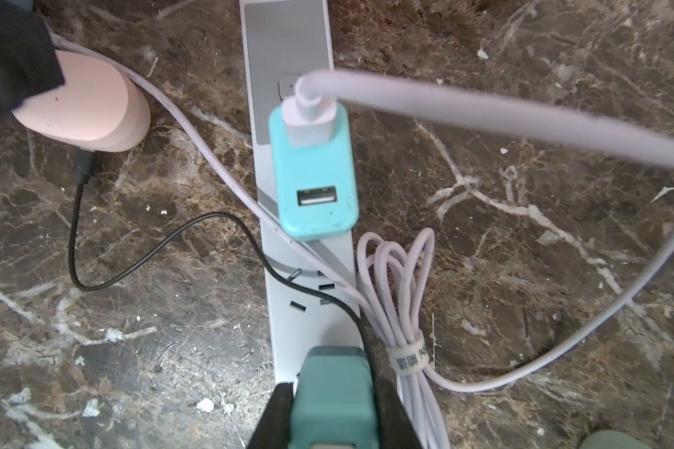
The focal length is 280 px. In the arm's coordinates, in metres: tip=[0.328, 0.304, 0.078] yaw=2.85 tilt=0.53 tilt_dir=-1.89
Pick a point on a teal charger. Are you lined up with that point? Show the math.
Teal charger: at (332, 421)
Where the gripper would land: (335, 397)
Offset right in the image ≈ -0.001 m
Offset up in the image ≈ 0.002 m
Image right, in the arm's axes = (cos(yaw), sin(yaw)) = (cos(2.85), sin(2.85)) = (-0.958, 0.287)
Image up, in the arm's axes = (-sin(yaw), cos(yaw)) = (-0.287, -0.958)
Move = offset right × image right + offset up × image up = -0.001 × (-0.958, 0.287) + 0.002 × (-0.287, -0.958) = (0.000, -0.002) m
Goal = tip + move = (0.328, 0.304) + (0.000, -0.002) = (0.328, 0.302) m
Distance to move = √(0.000² + (-0.002)²) = 0.002 m
Lined up (within 0.02 m)? 0.002 < 0.02, so yes
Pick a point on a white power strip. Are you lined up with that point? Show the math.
White power strip: at (285, 33)
Where the gripper would land: (335, 397)
Offset right in the image ≈ -0.025 m
Offset up in the image ≈ 0.147 m
Image right, in the arm's axes = (cos(yaw), sin(yaw)) = (cos(2.85), sin(2.85)) = (-0.958, 0.287)
Image up, in the arm's axes = (-sin(yaw), cos(yaw)) = (-0.287, -0.958)
Move = offset right × image right + offset up × image up = -0.025 × (-0.958, 0.287) + 0.147 × (-0.287, -0.958) = (-0.018, -0.148) m
Goal = tip + move = (0.328, 0.304) + (-0.018, -0.148) = (0.310, 0.156) m
Distance to move = √((-0.018)² + (-0.148)²) = 0.149 m
Lined up (within 0.02 m)? 0.149 ≥ 0.02, so no
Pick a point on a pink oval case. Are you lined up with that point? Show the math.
Pink oval case: at (82, 106)
Where the gripper would land: (335, 397)
Offset right in the image ≈ -0.123 m
Offset up in the image ≈ 0.111 m
Image right, in the arm's axes = (cos(yaw), sin(yaw)) = (cos(2.85), sin(2.85)) = (-0.958, 0.287)
Image up, in the arm's axes = (-sin(yaw), cos(yaw)) = (-0.287, -0.958)
Move = offset right × image right + offset up × image up = -0.123 × (-0.958, 0.287) + 0.111 × (-0.287, -0.958) = (0.086, -0.142) m
Goal = tip + move = (0.328, 0.304) + (0.086, -0.142) = (0.414, 0.162) m
Distance to move = √(0.086² + (-0.142)²) = 0.166 m
Lined up (within 0.02 m)? 0.166 ≥ 0.02, so no
